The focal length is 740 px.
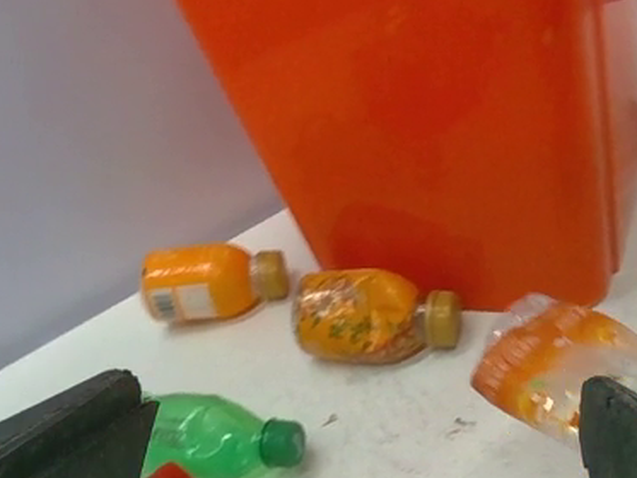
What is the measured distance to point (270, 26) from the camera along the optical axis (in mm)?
447

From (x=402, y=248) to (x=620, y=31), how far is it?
0.667ft

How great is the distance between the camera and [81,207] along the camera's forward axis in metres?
0.69

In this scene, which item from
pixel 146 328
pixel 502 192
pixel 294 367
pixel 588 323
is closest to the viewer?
pixel 588 323

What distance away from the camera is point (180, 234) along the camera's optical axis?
74.1cm

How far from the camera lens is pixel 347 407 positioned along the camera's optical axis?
52.0 centimetres

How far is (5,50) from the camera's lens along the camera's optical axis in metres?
0.62

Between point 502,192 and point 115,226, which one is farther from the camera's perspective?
point 115,226

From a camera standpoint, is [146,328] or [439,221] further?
[146,328]

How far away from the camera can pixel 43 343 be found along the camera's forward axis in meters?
0.72

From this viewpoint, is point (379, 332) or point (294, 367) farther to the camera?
point (294, 367)

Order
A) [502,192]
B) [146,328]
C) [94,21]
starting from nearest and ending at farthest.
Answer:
[502,192] → [94,21] → [146,328]

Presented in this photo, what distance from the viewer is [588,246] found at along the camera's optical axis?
0.48 m

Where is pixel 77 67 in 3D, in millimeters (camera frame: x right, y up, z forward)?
(-197, 140, 643)

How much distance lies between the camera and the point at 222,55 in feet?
1.58

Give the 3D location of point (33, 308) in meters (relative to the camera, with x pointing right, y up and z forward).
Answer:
(-0.264, -0.066, 0.710)

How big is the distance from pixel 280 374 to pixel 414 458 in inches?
5.65

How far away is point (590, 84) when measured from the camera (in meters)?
0.41

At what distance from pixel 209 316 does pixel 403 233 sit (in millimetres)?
203

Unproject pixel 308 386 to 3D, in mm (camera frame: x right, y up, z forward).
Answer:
(-7, -111, 548)

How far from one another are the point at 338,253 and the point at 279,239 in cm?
16.1

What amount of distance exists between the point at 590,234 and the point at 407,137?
0.14 m
